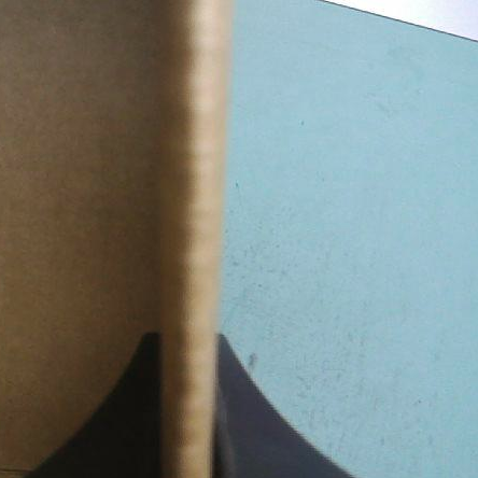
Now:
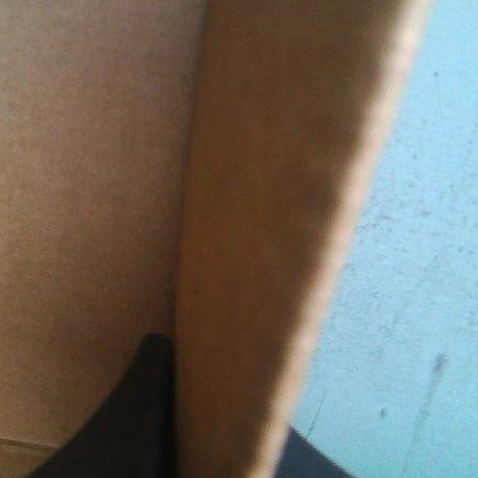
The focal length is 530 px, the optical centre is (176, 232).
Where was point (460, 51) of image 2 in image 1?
[250, 172]
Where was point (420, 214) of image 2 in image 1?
[233, 264]
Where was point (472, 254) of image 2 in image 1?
[267, 289]
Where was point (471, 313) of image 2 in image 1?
[270, 327]
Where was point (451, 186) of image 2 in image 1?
[251, 248]
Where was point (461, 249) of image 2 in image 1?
[260, 285]
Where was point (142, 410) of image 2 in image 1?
on the gripper
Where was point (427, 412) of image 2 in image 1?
hidden
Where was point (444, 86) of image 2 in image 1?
[242, 191]
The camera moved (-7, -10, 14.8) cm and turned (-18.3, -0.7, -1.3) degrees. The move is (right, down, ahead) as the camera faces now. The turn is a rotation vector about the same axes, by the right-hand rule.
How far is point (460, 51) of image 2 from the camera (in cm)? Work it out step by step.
Match in image 1: (250, 172)
Lens distortion: small
Corrected for the turn = (250, 172) rotated by (18.3, 0.7, 1.3) degrees = (267, -11)
Disparity in x = 267 − 460 = -193 px
Pixels from centre = 267 − 176 = 91 px
Depth = (focal length × move right − pixels from centre × move ahead) ÷ disparity = (530 × (-7) − 91 × 14.8) ÷ (-193) = (-3710 − 1346.8) ÷ (-193) = -5056.8 ÷ (-193) = 26.2 cm
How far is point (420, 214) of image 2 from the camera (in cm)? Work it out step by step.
Match in image 1: (233, 264)
Lens distortion: small
Corrected for the turn = (233, 264) rotated by (18.3, 0.7, 1.3) degrees = (243, 93)
Disparity in x = 243 − 420 = -177 px
Pixels from centre = 243 − 176 = 67 px
Depth = (focal length × move right − pixels from centre × move ahead) ÷ disparity = (530 × (-7) − 67 × 14.8) ÷ (-177) = (-3710 − 991.6) ÷ (-177) = -4701.6 ÷ (-177) = 26.6 cm
